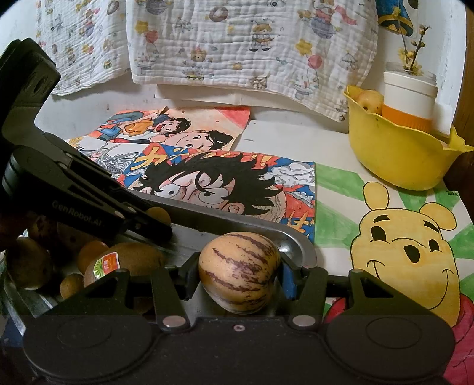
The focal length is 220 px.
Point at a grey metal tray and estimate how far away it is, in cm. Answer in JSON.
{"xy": [196, 225], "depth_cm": 20.9}
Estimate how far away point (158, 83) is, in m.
0.370
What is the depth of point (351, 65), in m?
0.276
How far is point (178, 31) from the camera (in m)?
0.310
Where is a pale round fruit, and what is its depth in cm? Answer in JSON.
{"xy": [239, 265], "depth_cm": 11.0}
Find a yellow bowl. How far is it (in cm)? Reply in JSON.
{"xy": [408, 158], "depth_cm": 20.2}
